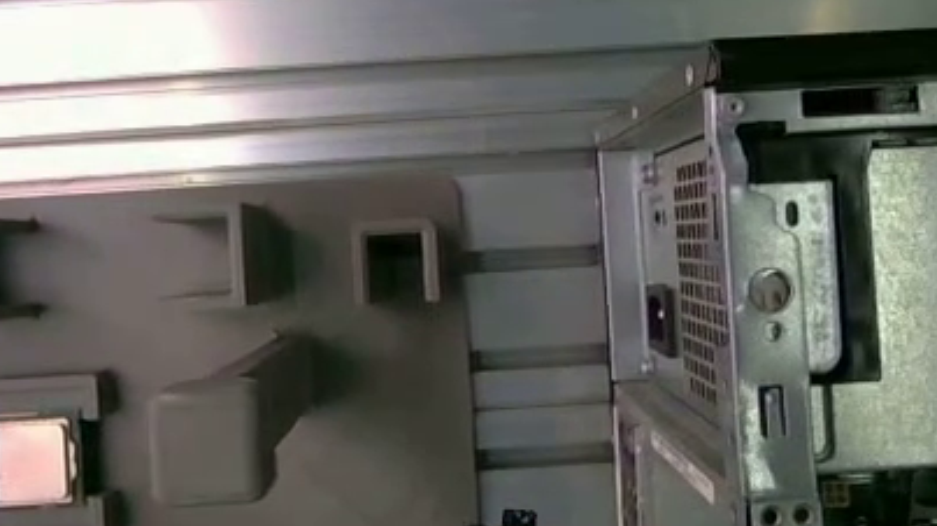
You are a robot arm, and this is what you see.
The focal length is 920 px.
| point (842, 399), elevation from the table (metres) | 0.16 |
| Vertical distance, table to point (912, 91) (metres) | 0.17 |
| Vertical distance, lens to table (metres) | 0.38 |
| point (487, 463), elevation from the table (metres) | 0.00 |
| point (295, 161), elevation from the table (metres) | 0.00 |
